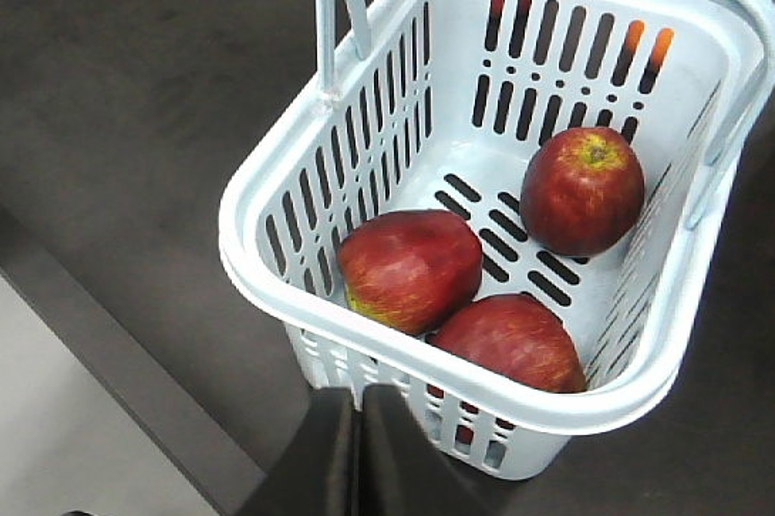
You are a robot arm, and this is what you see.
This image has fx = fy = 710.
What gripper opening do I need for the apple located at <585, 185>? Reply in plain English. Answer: Just about 74 mm.
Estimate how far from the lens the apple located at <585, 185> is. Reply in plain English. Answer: About 399 mm.
